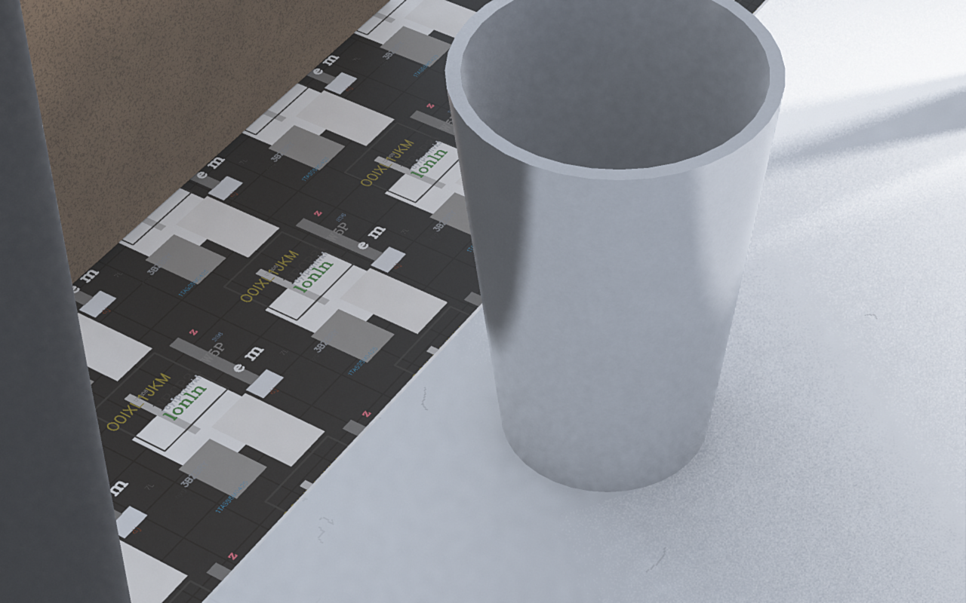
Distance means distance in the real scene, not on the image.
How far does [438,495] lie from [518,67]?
0.10 m

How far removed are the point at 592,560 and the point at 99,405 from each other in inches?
54.07

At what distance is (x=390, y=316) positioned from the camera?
190.5 cm

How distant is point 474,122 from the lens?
1.492 feet

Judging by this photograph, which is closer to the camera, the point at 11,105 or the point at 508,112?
the point at 11,105

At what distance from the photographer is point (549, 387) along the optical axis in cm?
49.4

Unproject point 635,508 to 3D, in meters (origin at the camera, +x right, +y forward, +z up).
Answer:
(0.033, 0.513, -0.045)

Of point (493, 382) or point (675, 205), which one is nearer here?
point (675, 205)

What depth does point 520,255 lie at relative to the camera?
46.8cm

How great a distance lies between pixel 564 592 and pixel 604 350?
2.13 inches

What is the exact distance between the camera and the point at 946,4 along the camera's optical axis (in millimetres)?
642

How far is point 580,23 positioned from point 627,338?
68 mm

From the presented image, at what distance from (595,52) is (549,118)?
1.8 cm

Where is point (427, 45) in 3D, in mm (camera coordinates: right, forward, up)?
(-50, 2161, 233)

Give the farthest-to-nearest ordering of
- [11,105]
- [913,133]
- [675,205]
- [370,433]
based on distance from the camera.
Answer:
1. [913,133]
2. [370,433]
3. [675,205]
4. [11,105]

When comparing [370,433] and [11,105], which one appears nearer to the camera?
[11,105]

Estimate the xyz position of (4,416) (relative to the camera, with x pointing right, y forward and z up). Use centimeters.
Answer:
(-5.5, 27.3, -1.3)

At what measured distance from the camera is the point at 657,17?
49.1cm

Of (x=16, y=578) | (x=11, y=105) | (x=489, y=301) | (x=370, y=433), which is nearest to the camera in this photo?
(x=11, y=105)

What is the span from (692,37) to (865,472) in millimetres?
105

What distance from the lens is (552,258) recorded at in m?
0.46

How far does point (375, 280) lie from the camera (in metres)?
1.94

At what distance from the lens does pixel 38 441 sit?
279 mm
